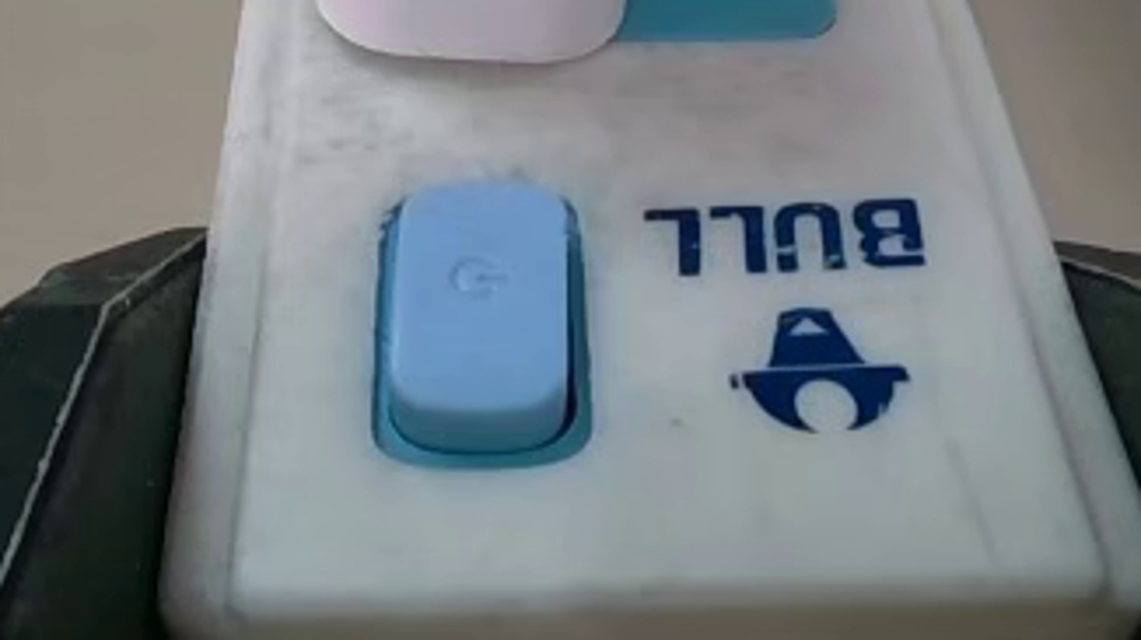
1. In the photo, does the switch at (477, 323) lie right or left of the power strip at (827, 508)?
left
2. With fingers that open to 2.7 centimetres, is the switch at (477, 323) too wide for the gripper to close around it? Answer yes or no.
No.
